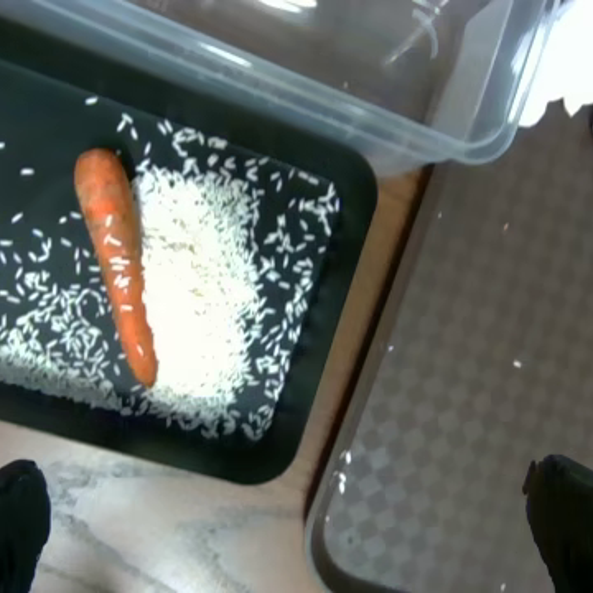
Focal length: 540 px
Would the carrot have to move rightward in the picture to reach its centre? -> Yes.
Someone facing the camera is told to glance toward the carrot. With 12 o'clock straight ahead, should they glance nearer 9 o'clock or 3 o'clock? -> 3 o'clock.
